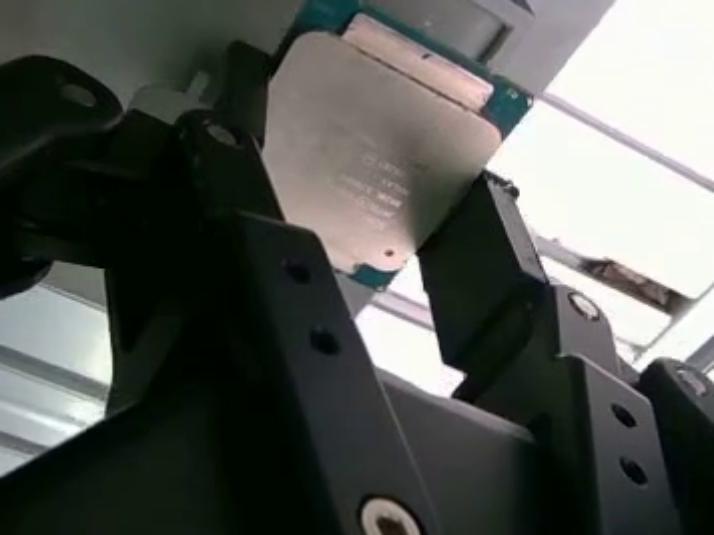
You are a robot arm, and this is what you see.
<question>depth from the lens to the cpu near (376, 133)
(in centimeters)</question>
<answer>about 14.4 centimeters</answer>
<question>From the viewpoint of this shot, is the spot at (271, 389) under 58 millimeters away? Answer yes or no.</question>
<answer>no</answer>
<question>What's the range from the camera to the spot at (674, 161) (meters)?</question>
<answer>about 0.213 meters</answer>
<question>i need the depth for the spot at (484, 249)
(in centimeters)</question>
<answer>about 14.4 centimeters</answer>
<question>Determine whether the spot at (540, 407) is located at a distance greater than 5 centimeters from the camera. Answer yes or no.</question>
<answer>yes</answer>
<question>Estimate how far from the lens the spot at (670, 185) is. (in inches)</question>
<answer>about 8.5 inches</answer>
